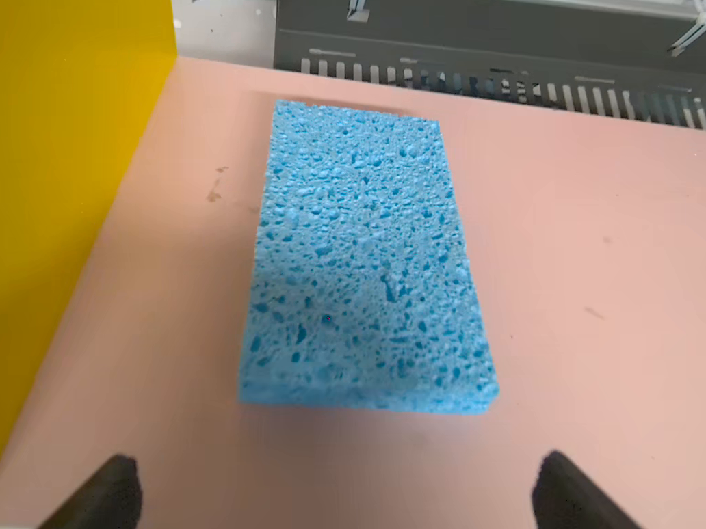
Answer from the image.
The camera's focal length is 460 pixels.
Does the light blue sponge measure less than 5.3 centimeters from side to side? Yes or no?
=> No
What's the camera's distance to the light blue sponge? Reply in plain English.
=> The depth is 15.4 centimeters.
For the log: distance between the light blue sponge near (364,265) and the pink top board near (676,272)? Reply in plain English.
=> Somewhere around 14.1 centimeters.
What's the camera's distance to the pink top board? Reply in plain English.
=> The depth is 19.5 centimeters.
